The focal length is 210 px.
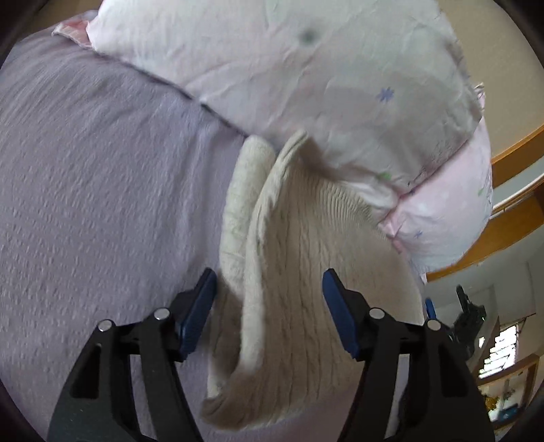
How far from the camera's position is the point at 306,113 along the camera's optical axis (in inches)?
6.04

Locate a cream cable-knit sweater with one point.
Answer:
(292, 272)

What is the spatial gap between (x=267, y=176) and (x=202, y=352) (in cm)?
12.3

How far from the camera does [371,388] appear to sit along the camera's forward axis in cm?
4.0

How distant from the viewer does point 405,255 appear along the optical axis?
17.11 inches

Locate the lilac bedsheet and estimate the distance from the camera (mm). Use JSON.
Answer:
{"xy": [101, 187], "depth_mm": 91}

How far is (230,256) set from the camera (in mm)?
120

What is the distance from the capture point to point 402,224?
35.1 cm

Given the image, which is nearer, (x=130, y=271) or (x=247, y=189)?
(x=130, y=271)

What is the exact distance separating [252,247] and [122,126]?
128mm

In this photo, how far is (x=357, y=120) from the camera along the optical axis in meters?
0.161

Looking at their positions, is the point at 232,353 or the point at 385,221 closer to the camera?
the point at 232,353

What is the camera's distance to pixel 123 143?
110 mm

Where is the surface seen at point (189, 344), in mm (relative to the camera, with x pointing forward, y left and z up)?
(67, 31, -47)

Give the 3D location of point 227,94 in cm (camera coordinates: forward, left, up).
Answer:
(13.6, 3.2, 9.9)

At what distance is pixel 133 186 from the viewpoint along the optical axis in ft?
0.348

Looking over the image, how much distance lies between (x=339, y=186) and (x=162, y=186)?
0.618ft

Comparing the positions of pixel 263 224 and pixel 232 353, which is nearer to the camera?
pixel 232 353

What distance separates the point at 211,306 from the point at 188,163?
10.1cm
